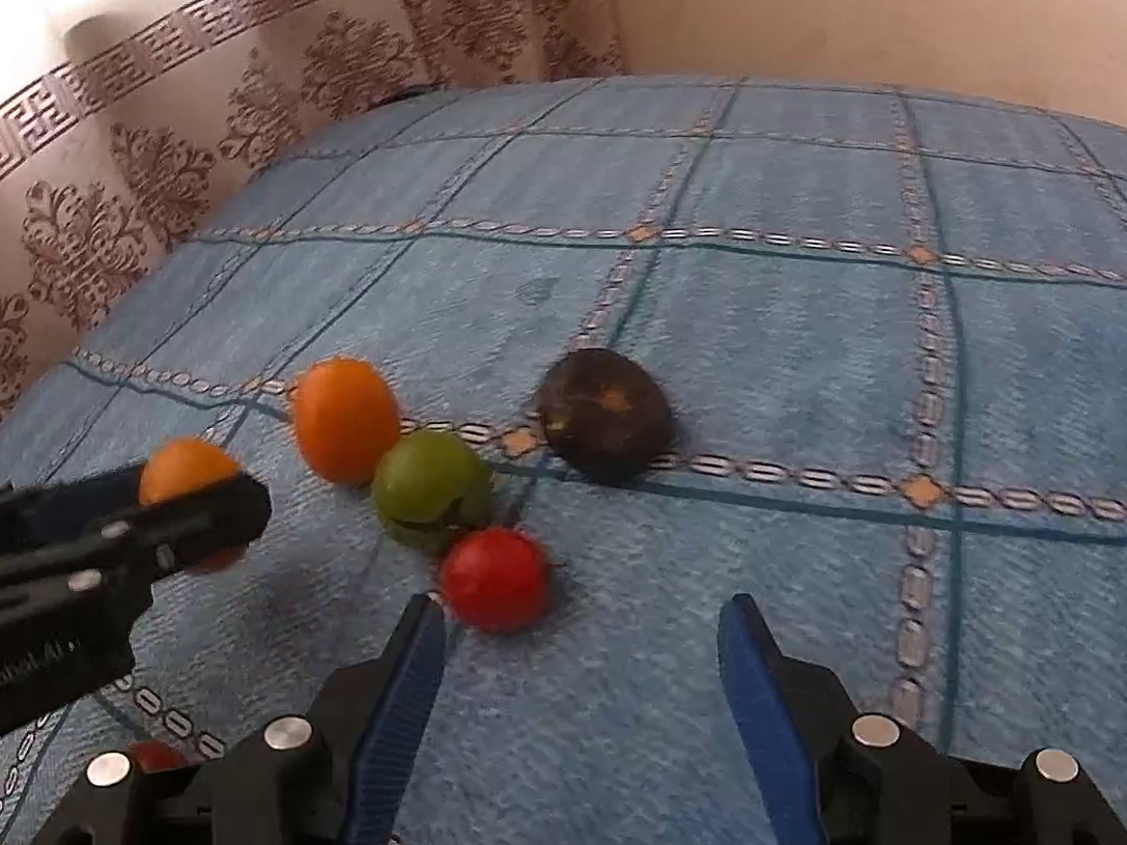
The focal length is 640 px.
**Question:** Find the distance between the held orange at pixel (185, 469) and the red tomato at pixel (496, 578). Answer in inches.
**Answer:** 3.7 inches.

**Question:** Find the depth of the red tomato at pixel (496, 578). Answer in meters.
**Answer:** 0.152 meters.

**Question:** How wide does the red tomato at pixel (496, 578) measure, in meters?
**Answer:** 0.027 meters.

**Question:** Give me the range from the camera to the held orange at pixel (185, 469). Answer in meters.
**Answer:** 0.154 meters.

